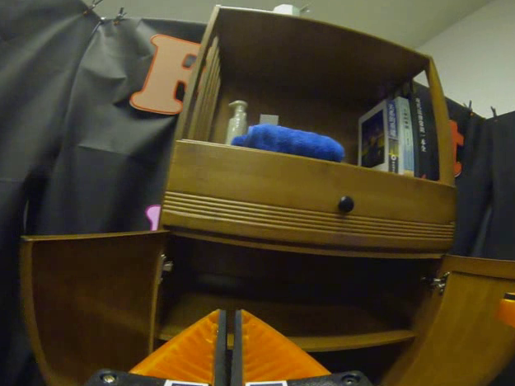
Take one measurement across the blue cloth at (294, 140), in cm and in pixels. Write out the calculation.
True span ≈ 16.7 cm
Opposite edges: (246, 133), (343, 149)
Apparent span = √((343 - 246)² + (149 - 133)²) = 98 px
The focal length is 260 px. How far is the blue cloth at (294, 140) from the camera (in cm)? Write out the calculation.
Depth = focal length · true span / apparent span = 260 · 16.7 / 98 = 44.3 cm
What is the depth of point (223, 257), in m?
0.687
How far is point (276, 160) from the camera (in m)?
0.376
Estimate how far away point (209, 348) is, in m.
0.094
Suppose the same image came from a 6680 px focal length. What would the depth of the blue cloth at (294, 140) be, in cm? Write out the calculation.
Depth = focal length · true span / apparent span = 6680 · 16.7 / 98 = 1138.3 cm
